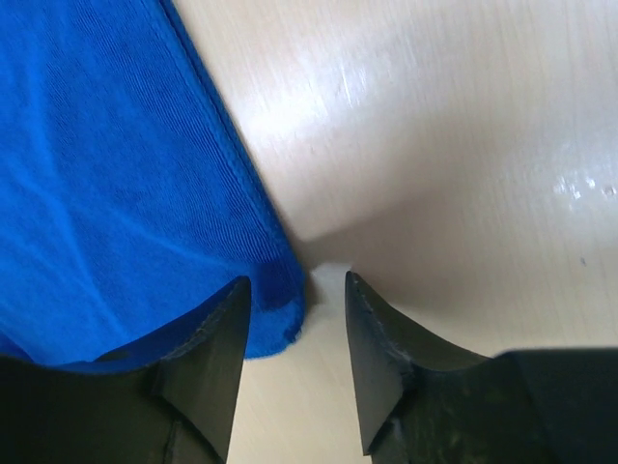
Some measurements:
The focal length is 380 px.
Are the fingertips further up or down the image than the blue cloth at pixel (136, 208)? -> down
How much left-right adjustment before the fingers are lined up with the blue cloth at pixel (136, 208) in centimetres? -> 7.5 left
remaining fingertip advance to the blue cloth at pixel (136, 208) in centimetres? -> 4.1
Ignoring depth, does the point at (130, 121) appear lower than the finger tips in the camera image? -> no
